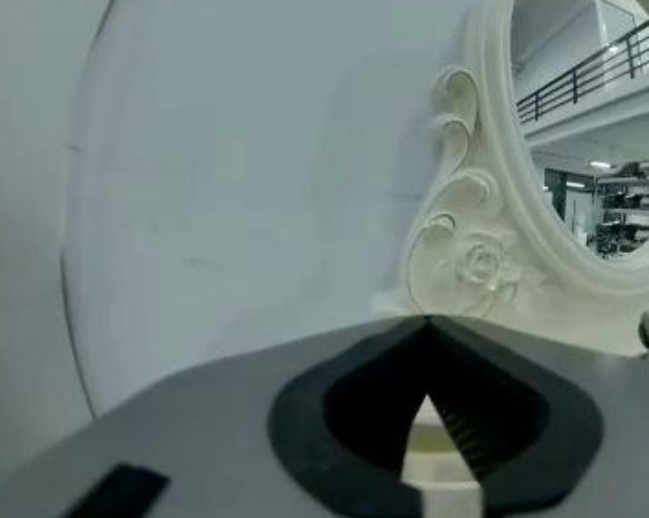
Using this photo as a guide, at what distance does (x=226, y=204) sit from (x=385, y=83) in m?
0.295

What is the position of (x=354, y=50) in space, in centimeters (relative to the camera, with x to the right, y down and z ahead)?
(2.3, -28.2, 31.2)

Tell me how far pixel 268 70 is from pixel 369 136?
0.185m

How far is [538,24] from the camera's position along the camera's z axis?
0.214 meters

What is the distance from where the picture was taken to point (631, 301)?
0.253m

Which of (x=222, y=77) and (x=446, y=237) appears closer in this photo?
(x=446, y=237)

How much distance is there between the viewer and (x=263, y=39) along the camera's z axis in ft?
1.141

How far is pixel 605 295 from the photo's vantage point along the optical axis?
260 mm

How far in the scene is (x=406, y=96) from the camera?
0.311 m

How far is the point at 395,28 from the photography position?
28.6 centimetres

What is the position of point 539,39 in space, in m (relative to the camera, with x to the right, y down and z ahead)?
(0.283, -0.302, 0.222)

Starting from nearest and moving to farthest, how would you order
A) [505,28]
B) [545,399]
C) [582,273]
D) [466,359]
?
[545,399]
[466,359]
[505,28]
[582,273]

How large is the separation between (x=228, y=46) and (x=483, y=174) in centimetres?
43.0

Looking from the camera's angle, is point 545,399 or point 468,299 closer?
point 545,399

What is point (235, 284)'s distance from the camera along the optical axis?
1.521 ft

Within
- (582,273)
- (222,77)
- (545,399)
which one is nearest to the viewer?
(545,399)

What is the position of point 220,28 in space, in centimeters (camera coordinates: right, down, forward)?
(-19.9, -35.0, 36.5)

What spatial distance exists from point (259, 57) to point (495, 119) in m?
0.352

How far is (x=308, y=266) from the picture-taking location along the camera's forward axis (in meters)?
0.418

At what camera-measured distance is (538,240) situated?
264 mm

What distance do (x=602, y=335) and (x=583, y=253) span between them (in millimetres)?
154

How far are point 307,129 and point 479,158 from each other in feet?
0.777
